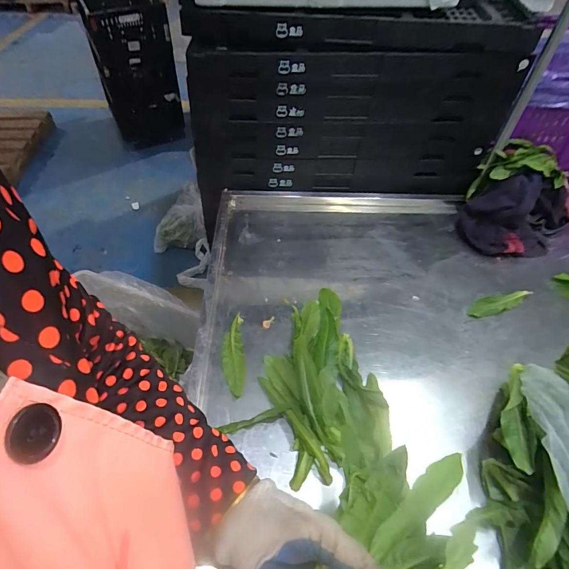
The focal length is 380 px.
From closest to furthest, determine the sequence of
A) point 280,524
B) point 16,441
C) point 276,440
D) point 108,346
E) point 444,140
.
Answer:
point 16,441, point 280,524, point 108,346, point 276,440, point 444,140

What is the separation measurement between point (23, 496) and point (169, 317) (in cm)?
121.3

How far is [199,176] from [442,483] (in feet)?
2.396

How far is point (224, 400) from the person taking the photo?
0.546 meters

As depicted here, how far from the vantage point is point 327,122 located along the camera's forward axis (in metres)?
0.759

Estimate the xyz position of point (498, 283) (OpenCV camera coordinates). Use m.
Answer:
(0.391, 0.000, 0.743)

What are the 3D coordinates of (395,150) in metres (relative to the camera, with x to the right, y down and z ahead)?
(0.225, -0.274, 0.820)

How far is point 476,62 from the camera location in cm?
70.4

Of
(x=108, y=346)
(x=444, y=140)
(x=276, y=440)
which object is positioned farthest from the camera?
(x=444, y=140)

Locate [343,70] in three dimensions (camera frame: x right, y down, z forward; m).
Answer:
(0.099, -0.374, 0.695)

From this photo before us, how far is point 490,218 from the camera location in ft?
2.619

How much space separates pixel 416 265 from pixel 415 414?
0.305m

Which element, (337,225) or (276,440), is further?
(337,225)

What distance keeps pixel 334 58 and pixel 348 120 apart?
11.2 cm

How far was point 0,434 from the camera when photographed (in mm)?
139

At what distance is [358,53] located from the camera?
69.4 centimetres

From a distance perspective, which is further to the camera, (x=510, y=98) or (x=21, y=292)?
(x=510, y=98)

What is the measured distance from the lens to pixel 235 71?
0.666 m

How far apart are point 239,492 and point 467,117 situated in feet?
2.541

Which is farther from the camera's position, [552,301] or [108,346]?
[552,301]

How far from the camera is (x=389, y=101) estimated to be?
735 mm

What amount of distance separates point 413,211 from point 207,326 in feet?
1.786

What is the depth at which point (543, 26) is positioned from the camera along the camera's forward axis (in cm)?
65.6
